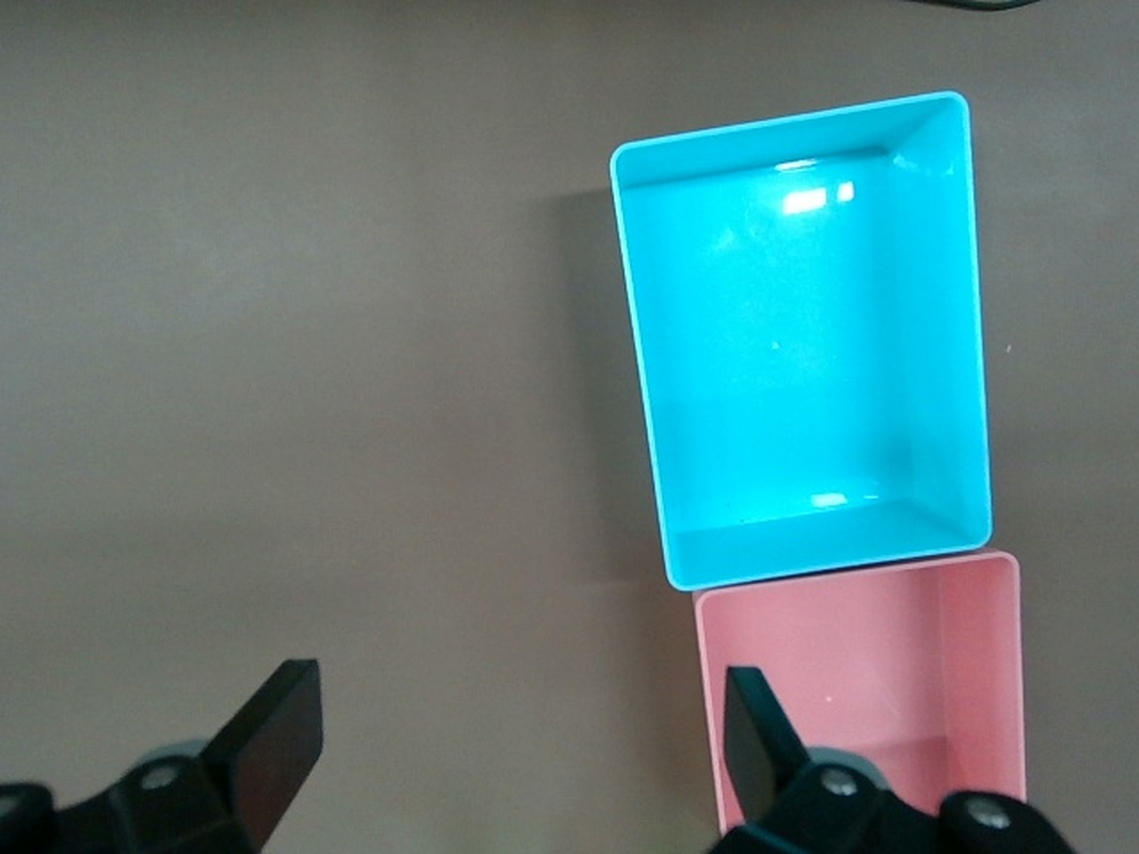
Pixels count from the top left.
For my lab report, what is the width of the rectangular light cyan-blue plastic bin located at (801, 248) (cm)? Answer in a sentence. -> The rectangular light cyan-blue plastic bin located at (801, 248) is roughly 25.2 cm across.
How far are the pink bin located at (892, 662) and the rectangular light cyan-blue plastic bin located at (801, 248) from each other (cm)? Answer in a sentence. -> The distance from the pink bin located at (892, 662) to the rectangular light cyan-blue plastic bin located at (801, 248) is 37.3 cm.
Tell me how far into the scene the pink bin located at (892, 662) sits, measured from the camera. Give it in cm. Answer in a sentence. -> In camera coordinates, the pink bin located at (892, 662) has a depth of 61.1 cm.
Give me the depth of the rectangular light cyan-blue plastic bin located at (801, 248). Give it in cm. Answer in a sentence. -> Looking through the camera, the rectangular light cyan-blue plastic bin located at (801, 248) is about 56.3 cm away.
